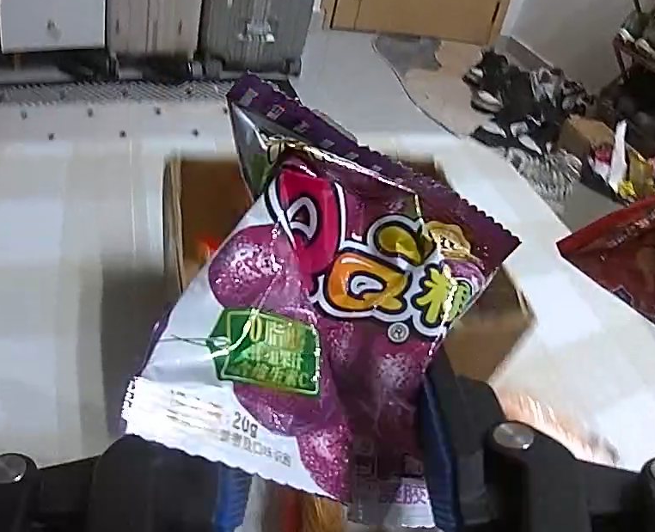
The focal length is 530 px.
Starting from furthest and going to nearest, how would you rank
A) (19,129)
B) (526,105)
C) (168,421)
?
1. (526,105)
2. (19,129)
3. (168,421)

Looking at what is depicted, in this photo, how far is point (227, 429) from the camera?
0.271ft

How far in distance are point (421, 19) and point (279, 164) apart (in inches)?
106.15

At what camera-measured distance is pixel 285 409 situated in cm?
9.0

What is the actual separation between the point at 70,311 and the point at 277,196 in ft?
1.128

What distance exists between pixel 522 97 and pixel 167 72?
146.2 cm

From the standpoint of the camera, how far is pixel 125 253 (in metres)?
0.442

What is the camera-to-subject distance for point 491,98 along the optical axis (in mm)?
2162

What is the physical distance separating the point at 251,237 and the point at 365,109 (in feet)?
6.291

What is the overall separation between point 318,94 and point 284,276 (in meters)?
1.948

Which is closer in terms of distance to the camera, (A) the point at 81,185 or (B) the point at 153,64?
(A) the point at 81,185

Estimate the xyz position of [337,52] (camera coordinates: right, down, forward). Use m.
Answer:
(0.041, -0.976, 2.302)

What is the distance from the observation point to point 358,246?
10.6 cm

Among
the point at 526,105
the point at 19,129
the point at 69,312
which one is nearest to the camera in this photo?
the point at 69,312

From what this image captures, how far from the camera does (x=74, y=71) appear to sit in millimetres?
1735

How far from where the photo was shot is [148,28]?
1625 millimetres

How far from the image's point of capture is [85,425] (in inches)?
12.69

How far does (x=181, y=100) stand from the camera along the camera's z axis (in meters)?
1.746

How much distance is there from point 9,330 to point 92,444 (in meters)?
0.120

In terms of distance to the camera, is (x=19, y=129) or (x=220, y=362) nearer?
(x=220, y=362)

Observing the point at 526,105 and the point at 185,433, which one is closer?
the point at 185,433

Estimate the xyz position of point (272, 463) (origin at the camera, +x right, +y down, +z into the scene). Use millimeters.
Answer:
(-9, 33, 84)

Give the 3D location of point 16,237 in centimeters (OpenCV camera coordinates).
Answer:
(-28.4, -1.9, 42.5)
